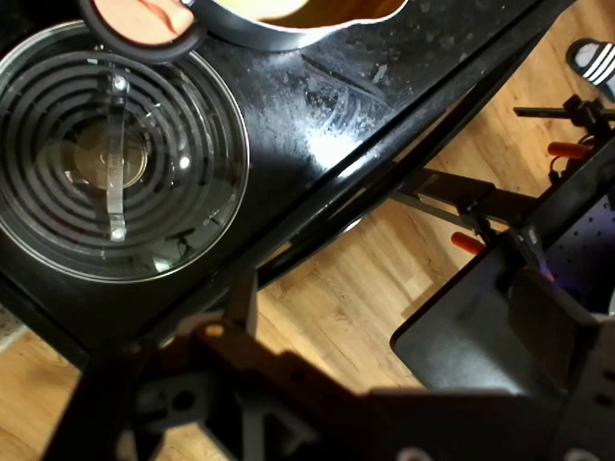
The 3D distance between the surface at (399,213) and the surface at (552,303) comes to one hundred forty-two centimetres.
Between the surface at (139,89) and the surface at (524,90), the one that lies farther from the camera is the surface at (524,90).
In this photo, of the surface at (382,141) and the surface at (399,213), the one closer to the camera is the surface at (382,141).
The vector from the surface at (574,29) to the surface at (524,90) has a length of twenty-five centimetres.
